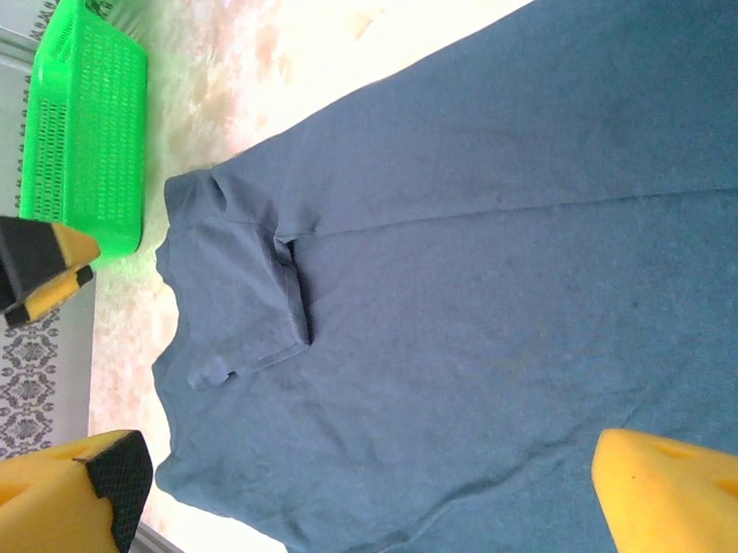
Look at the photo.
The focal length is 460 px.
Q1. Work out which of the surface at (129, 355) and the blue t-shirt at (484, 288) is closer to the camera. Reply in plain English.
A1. The blue t-shirt at (484, 288).

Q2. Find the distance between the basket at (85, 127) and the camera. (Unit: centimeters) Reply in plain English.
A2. Looks like 53.9 cm.

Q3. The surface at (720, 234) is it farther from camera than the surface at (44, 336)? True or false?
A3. False

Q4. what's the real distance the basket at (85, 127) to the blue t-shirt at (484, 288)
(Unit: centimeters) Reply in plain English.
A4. Somewhere around 53.1 cm.

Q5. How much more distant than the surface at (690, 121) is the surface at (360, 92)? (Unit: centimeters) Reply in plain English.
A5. It's 13.9 cm farther away.

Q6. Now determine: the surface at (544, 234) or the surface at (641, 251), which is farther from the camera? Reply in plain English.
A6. The more distant is the surface at (544, 234).

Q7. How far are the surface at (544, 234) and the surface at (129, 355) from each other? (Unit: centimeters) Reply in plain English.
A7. They're about 57.2 cm apart.

